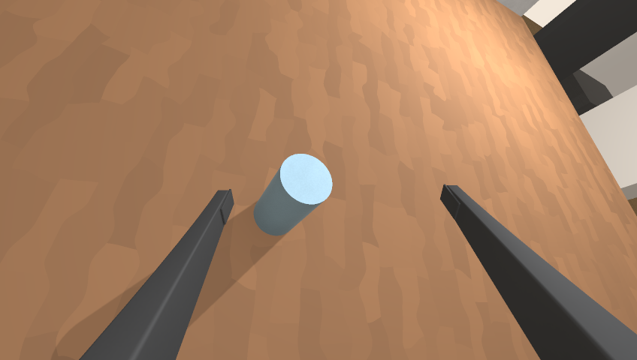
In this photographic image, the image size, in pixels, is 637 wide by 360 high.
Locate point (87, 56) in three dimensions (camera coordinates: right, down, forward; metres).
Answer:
(-0.172, -0.092, 0.209)

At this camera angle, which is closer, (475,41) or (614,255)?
(614,255)

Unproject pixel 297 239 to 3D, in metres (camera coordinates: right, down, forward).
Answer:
(-0.016, 0.046, 0.215)

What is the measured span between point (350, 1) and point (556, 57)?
1.170 metres

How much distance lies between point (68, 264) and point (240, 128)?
14.2 cm

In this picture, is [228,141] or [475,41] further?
[475,41]

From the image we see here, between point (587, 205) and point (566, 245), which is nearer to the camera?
point (566, 245)

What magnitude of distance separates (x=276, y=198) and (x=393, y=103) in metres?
0.244

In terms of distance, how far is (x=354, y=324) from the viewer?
0.205 metres

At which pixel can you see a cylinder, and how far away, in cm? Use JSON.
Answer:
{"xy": [292, 194], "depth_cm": 15.7}

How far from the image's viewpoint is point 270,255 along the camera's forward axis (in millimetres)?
201

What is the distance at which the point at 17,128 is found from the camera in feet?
0.558

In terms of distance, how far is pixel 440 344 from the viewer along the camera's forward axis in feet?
0.746

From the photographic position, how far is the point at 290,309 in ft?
0.625

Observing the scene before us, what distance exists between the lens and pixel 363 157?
0.287 m

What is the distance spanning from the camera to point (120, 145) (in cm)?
19.1

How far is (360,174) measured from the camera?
0.274 m

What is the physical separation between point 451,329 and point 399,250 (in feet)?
0.251
